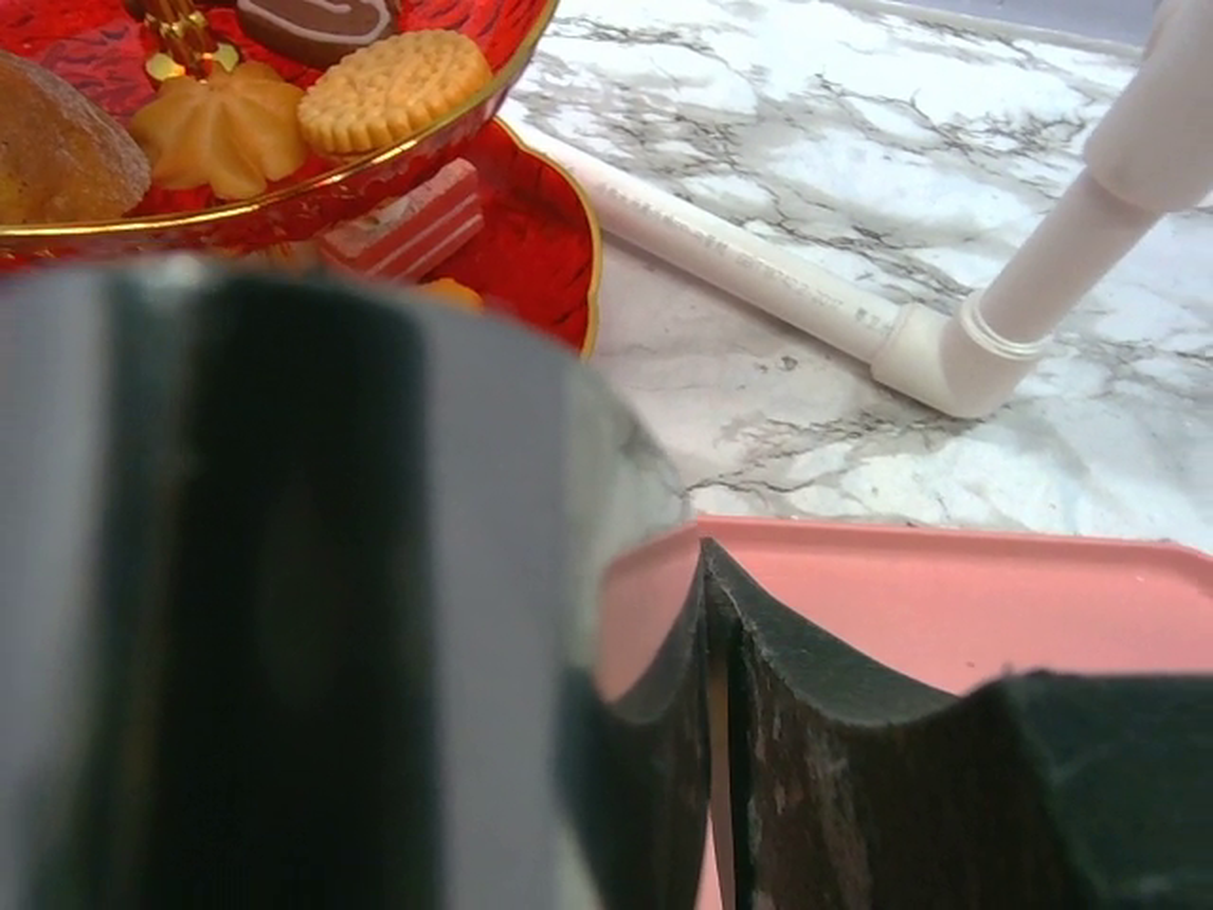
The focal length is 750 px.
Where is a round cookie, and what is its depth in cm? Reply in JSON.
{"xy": [393, 86], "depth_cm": 17.3}
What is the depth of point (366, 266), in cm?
28.4
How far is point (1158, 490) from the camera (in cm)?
28.8
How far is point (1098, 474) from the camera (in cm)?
28.9
